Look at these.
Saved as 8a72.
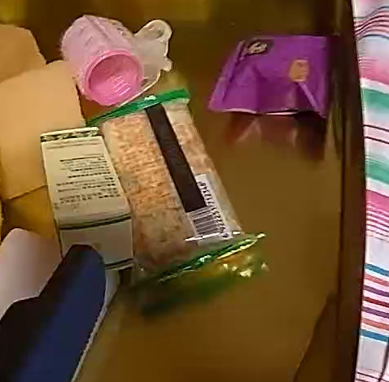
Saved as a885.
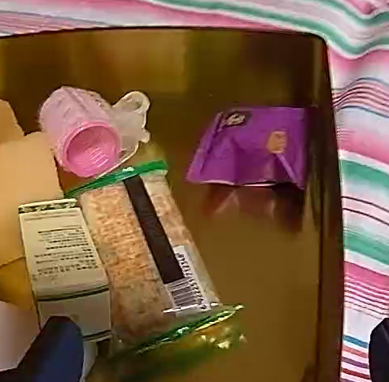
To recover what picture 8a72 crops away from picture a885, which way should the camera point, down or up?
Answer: Up
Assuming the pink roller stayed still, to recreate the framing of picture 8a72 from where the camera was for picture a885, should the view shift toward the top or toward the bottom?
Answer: Toward the bottom
